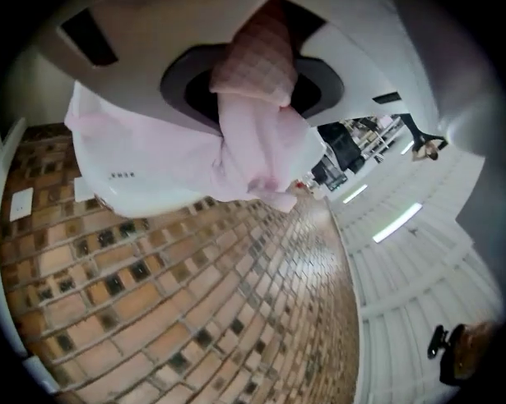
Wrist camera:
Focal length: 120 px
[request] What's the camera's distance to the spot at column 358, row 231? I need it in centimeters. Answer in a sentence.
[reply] The camera is separated from the spot at column 358, row 231 by 287.5 centimetres.
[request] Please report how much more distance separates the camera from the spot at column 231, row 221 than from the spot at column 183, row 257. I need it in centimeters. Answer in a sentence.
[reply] Seen from the camera, the spot at column 231, row 221 lies further off than the spot at column 183, row 257 by about 24.3 centimetres.
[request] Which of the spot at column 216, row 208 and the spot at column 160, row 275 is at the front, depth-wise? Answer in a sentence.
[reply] Weighing the spot at column 216, row 208 against the spot at column 160, row 275 for camera distance, the nearer is the spot at column 160, row 275.
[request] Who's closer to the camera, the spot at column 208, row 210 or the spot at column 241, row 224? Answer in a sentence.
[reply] In this photo, of the spot at column 208, row 210 and the spot at column 241, row 224, the one closer to the camera is the spot at column 208, row 210.
